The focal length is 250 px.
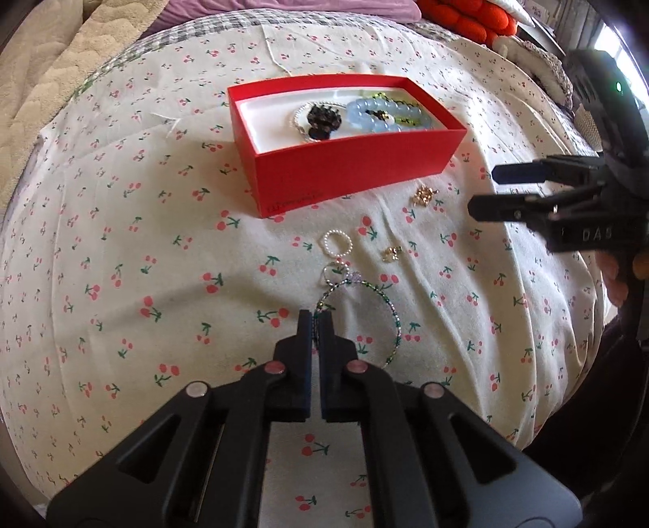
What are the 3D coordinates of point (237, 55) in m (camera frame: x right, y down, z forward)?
(-0.109, -0.286, 0.260)

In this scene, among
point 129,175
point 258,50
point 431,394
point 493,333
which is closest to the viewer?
point 431,394

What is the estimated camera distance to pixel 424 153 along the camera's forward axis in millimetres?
172

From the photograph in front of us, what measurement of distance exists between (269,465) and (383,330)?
0.108 m

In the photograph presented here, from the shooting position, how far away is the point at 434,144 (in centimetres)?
16.6

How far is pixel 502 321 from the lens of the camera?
0.150 m

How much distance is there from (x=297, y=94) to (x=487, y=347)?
24.5cm

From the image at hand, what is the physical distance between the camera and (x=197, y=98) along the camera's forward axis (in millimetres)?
214

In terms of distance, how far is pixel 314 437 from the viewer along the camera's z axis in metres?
0.111

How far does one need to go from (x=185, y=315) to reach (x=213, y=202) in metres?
0.078

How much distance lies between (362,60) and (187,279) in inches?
14.89

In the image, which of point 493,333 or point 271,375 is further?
point 493,333

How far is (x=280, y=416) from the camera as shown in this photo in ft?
0.218

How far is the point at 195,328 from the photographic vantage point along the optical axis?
131 millimetres

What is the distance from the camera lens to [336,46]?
0.299 metres

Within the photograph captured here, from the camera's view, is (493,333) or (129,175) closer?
(493,333)

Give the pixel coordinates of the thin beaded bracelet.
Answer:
(392, 321)

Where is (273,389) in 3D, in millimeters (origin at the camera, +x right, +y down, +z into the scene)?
(-13, 44, 73)
